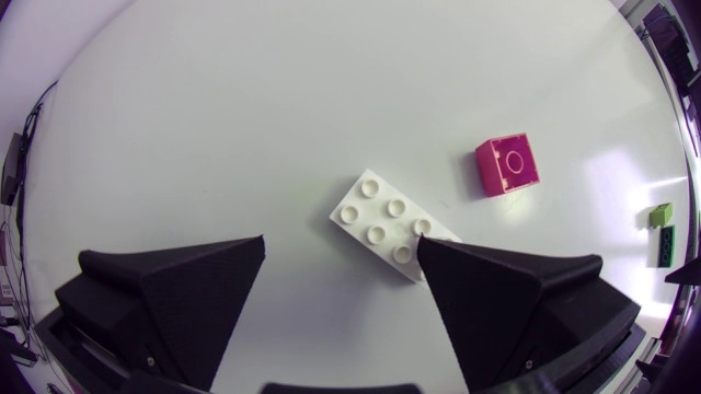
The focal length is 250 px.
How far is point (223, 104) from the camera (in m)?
0.156
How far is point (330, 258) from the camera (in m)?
0.134
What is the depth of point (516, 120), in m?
0.141
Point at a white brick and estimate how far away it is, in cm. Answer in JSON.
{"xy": [382, 213], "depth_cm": 11.8}
